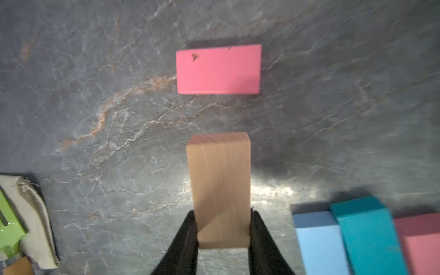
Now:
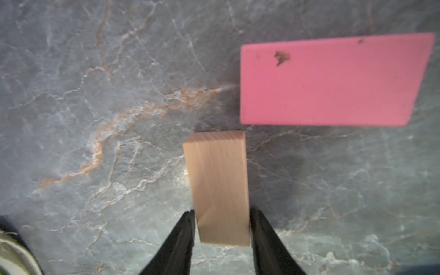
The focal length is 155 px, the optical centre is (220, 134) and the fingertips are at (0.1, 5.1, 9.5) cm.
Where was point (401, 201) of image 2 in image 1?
[284, 151]
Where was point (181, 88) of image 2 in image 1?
[153, 77]
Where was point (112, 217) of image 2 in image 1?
[106, 169]
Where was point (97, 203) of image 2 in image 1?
[97, 158]
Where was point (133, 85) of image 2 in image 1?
[127, 75]
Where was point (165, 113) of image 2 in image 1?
[143, 92]
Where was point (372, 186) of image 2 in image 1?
[265, 140]
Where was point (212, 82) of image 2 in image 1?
[170, 73]
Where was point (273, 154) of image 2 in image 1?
[205, 119]
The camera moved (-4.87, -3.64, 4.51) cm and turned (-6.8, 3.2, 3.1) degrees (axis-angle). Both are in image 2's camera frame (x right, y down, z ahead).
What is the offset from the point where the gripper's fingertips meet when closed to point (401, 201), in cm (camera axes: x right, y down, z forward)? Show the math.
Match in image 1: (284, 151)
Lens distortion: small
Corrected for the turn = (284, 151) rotated by (6.8, -3.2, -3.1) degrees = (274, 129)
Shift in x = 274 - 401 = -127 px
Pixels from centre = 274 - 220 = 54 px
Depth = (focal length × move right - pixels from centre × move ahead) / shift = (155 × (-4.87) - 54 × 4.51) / (-127) = (-754.85 - 243.54) / (-127) = -998.39 / (-127) = 7.9 cm
Right of the camera ≈ 9.3 cm
Down from the camera ≈ 3.2 cm
Offset = (right, down, depth) - fingertips = (9.3, 3.2, 7.9) - (0.1, 5.1, 9.5) = (9.2, -1.9, -1.6) cm
Between the fingers? no
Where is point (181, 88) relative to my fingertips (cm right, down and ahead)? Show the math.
Match in image 1: (153, 77)
Lens distortion: small
Corrected for the turn = (153, 77) rotated by (6.8, -3.2, -3.1) degrees = (135, 57)
Shift in x = 135 - 181 = -46 px
Pixels from centre = 135 - 220 = -85 px
Depth = (focal length × move right - pixels from centre × move ahead) / shift = (155 × (-4.87) - (-85) × 4.51) / (-46) = (-754.85 - (-383.35)) / (-46) = -371.5 / (-46) = 8.1 cm
Right of the camera ≈ -2.0 cm
Down from the camera ≈ -2.2 cm
Offset = (right, down, depth) - fingertips = (-2.0, -2.2, 8.1) - (0.1, 5.1, 9.5) = (-2.1, -7.3, -1.4) cm
Between the fingers? no
